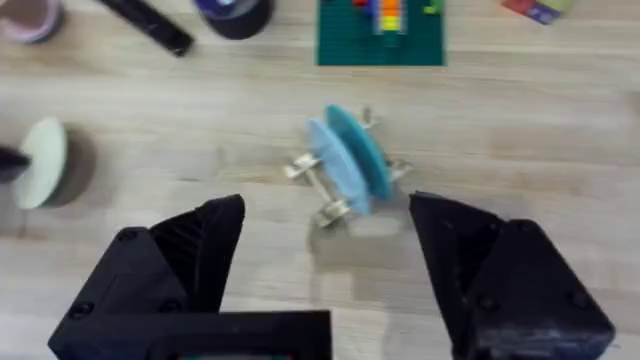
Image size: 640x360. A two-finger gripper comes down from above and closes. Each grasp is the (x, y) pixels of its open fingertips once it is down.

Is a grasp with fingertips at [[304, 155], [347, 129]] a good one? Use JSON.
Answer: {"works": true}

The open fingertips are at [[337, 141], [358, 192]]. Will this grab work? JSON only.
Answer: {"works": false, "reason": "too_narrow"}

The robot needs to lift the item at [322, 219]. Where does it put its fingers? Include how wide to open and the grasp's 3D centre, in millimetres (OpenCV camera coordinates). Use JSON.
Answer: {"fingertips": [[325, 175], [362, 143]], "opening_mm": 47, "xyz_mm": [19, -15, 353]}

